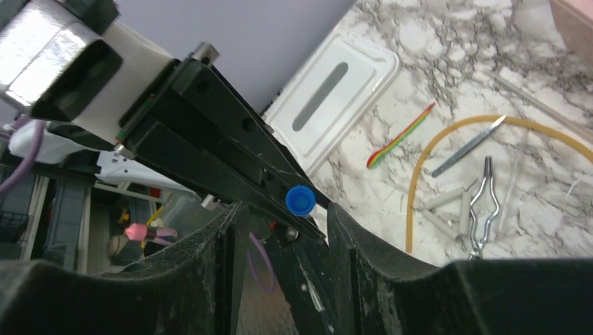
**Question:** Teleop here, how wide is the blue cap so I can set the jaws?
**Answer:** 0.017 metres

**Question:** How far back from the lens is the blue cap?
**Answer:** 0.181 metres

